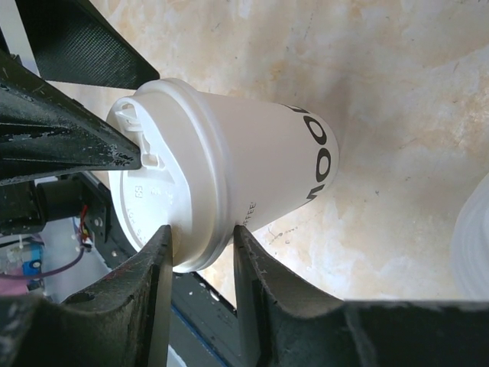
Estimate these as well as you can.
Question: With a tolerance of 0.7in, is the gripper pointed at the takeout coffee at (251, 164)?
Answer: Nope

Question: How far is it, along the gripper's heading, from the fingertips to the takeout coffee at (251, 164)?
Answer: 1.4cm

